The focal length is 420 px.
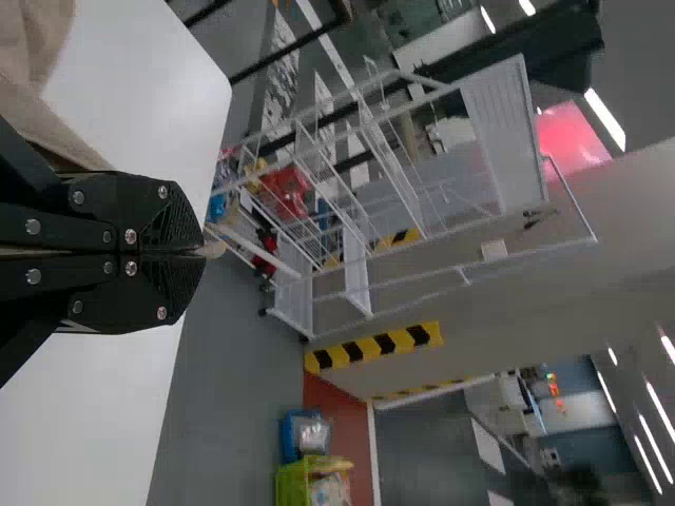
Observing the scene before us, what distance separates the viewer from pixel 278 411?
2.02m

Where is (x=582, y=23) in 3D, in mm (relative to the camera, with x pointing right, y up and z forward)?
(1029, 975, 1762)

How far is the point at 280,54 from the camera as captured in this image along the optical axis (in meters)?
1.92

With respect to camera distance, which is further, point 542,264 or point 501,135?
point 542,264

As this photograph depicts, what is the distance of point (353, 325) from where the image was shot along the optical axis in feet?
7.48

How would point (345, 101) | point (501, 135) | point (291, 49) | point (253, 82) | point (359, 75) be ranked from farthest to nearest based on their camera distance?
point (359, 75) > point (345, 101) > point (253, 82) > point (291, 49) > point (501, 135)

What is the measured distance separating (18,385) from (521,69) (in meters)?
1.37

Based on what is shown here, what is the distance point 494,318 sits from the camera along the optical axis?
1.99 meters

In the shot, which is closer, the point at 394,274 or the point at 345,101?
the point at 394,274

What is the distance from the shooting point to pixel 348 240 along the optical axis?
2252 millimetres

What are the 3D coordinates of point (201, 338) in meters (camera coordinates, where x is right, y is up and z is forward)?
(-0.577, -0.365, 1.706)

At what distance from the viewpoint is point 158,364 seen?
507 mm

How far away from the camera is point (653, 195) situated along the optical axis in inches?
74.80

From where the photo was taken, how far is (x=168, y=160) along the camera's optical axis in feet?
2.12

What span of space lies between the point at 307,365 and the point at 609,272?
62.56 inches

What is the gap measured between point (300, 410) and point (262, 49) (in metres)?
2.83

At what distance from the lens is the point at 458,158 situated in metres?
2.54

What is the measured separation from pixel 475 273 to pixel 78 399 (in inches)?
78.24

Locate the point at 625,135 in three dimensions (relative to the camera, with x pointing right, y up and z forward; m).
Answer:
(3.080, 1.255, 4.468)

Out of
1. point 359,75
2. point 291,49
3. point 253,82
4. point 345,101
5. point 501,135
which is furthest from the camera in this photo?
point 359,75

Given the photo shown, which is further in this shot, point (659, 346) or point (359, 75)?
point (359, 75)

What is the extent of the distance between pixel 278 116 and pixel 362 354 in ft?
6.39

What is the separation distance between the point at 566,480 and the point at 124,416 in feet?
45.16
